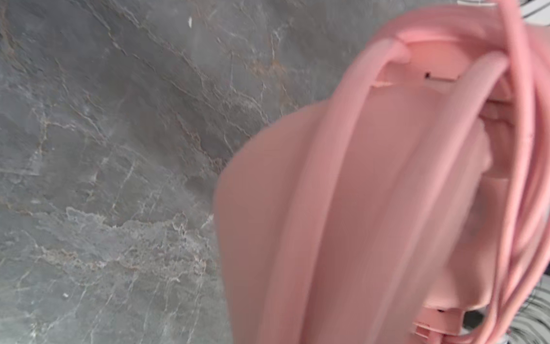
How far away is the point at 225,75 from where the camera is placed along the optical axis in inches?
8.49

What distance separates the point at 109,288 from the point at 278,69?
17.8 centimetres

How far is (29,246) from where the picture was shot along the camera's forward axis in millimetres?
158

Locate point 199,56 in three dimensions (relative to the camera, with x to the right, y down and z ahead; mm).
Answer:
(-48, -69, 201)

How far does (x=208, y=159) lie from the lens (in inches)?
8.54

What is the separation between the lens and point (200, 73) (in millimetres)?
204

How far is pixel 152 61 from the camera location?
0.183m

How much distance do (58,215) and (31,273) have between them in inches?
1.13

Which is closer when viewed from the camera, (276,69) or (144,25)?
(144,25)

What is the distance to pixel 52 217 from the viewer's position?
0.162m

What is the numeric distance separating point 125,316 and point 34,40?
0.488 feet

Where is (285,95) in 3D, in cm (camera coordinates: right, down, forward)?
(0.7, -5.6, 25.4)

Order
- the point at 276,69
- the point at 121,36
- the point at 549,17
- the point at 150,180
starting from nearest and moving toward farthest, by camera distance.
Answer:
1. the point at 121,36
2. the point at 150,180
3. the point at 276,69
4. the point at 549,17

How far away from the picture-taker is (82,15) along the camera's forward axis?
15.7 centimetres

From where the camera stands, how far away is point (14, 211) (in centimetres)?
15.1

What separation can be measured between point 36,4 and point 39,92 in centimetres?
3.8

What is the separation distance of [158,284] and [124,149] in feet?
0.276

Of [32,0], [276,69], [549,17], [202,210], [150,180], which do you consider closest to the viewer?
[32,0]

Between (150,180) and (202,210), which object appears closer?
(150,180)

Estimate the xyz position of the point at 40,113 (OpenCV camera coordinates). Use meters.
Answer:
(-0.114, -0.027, 0.152)

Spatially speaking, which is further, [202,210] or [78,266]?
[202,210]

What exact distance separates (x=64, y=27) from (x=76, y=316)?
0.142m

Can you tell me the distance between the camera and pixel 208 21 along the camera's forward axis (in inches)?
7.95
